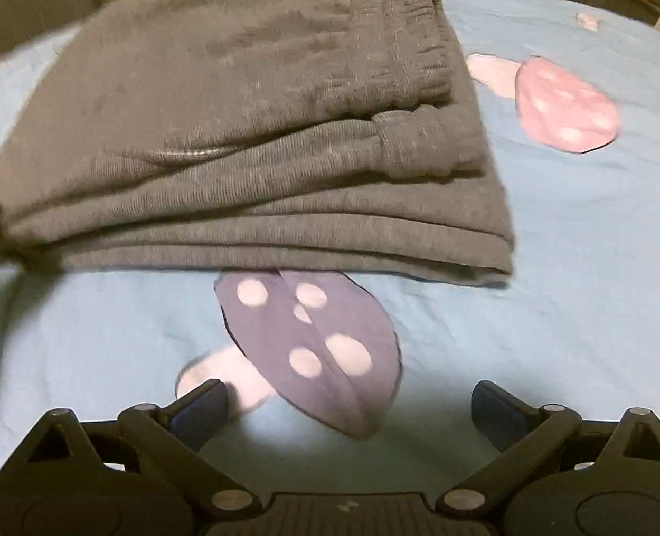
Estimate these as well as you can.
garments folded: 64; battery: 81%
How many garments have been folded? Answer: 64 garments have been folded.
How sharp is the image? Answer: Slightly soft and grainy
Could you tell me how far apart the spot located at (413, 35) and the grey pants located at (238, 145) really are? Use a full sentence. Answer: The vector from the spot located at (413, 35) to the grey pants located at (238, 145) has a length of 0.103 metres.
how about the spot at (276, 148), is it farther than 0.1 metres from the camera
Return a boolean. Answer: true
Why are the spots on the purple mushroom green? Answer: The spots on the purple mushroom are not green; they are pale pink.
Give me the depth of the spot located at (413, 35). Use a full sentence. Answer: Judging by eye, the spot located at (413, 35) is 0.169 metres from the camera.
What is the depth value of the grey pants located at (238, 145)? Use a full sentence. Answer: The range from the camera to the grey pants located at (238, 145) is 0.165 metres.
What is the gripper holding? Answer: The gripper is open and isn't holding anything.
